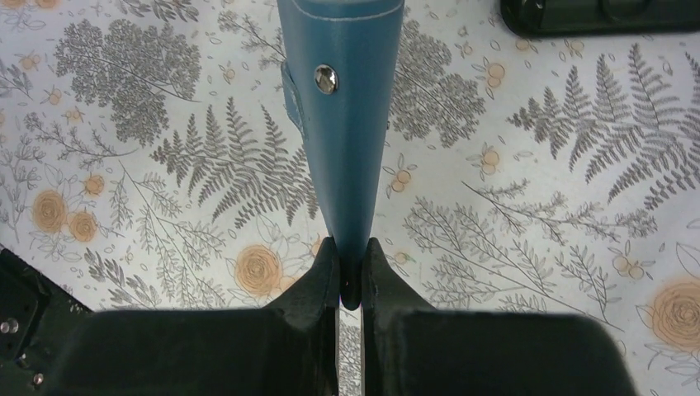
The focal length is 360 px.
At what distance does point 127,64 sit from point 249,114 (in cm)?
12.9

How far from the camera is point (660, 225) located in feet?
0.729

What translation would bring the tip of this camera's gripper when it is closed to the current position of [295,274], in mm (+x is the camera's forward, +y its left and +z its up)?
(125, 44, -37)

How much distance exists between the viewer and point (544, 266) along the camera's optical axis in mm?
237

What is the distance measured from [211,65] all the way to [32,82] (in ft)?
0.624

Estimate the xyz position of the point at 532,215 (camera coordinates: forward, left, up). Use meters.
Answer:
(0.239, -0.120, -0.009)

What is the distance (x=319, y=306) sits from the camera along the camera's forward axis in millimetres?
78

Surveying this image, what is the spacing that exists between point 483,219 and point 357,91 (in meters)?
0.192

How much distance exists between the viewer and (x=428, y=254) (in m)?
0.253

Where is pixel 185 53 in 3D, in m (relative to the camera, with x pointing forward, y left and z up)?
(0.297, 0.141, 0.125)

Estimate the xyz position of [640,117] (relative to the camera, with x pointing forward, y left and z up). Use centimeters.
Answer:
(22.5, -18.3, 5.4)

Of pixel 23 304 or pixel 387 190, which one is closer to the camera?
pixel 387 190

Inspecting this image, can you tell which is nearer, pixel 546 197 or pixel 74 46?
pixel 546 197

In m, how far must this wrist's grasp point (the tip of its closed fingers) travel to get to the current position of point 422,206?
0.117

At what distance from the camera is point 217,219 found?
0.948ft

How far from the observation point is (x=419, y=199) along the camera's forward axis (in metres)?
0.254

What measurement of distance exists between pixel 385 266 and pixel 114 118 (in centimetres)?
31.4

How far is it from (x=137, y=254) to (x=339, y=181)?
282 mm

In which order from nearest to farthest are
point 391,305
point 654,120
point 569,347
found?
point 569,347
point 391,305
point 654,120

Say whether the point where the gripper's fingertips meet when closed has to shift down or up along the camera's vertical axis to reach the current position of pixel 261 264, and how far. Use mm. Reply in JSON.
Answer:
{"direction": "down", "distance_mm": 31}

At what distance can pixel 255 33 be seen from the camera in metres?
0.283

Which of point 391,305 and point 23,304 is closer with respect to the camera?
point 391,305

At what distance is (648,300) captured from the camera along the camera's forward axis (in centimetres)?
22.3

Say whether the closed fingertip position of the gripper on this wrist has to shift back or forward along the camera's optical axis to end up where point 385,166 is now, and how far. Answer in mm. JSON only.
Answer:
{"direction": "forward", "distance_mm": 111}

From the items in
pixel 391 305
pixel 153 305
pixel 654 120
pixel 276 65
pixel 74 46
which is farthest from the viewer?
pixel 74 46

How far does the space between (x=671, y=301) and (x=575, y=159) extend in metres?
0.105

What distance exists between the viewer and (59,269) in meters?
0.323
